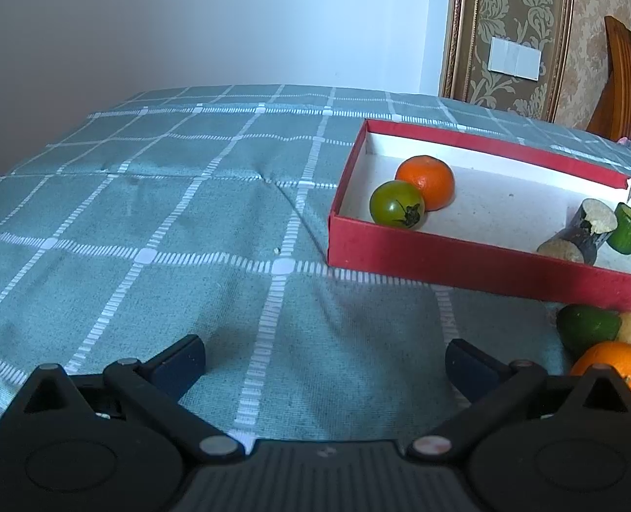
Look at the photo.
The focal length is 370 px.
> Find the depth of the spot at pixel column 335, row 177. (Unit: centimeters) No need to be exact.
Approximately 30 centimeters
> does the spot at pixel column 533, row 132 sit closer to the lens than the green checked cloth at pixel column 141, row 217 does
No
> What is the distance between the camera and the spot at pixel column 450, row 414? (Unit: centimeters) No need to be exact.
Approximately 13 centimeters
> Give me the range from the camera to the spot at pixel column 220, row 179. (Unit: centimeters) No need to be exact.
Approximately 29 centimeters
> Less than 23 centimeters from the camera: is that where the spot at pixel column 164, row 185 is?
No
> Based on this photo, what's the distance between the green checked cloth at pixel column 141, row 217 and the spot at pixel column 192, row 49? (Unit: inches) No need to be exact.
Approximately 27 inches
